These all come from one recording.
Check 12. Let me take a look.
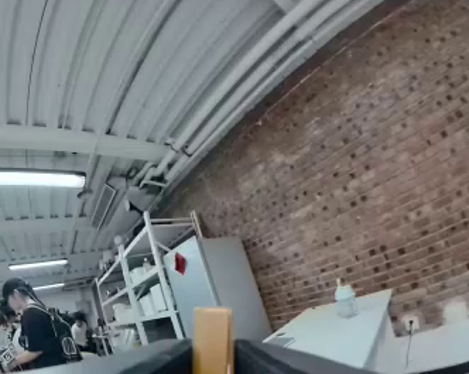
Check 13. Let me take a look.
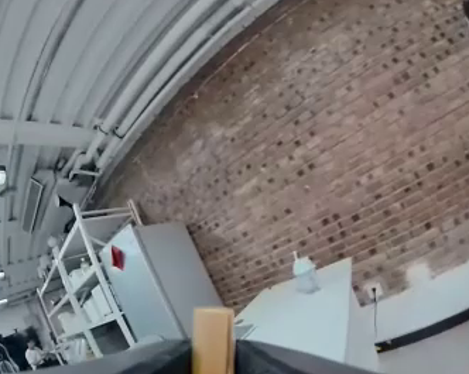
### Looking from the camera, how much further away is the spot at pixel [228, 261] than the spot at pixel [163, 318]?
That's about 1.6 ft.

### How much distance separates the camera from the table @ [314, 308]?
Somewhere near 2.3 ft.

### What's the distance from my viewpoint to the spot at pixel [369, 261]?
I'd estimate 3.9 ft.

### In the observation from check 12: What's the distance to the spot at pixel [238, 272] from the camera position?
That's 5.5 ft.

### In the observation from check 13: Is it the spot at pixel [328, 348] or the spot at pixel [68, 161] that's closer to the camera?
The spot at pixel [328, 348] is nearer the lens.

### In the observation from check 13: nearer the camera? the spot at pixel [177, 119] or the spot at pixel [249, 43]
The spot at pixel [249, 43], it seems.

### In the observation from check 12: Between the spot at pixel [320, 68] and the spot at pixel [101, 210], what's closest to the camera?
The spot at pixel [320, 68].

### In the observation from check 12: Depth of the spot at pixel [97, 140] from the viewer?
The depth is 6.4 ft.

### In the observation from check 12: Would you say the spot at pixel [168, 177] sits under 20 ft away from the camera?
yes

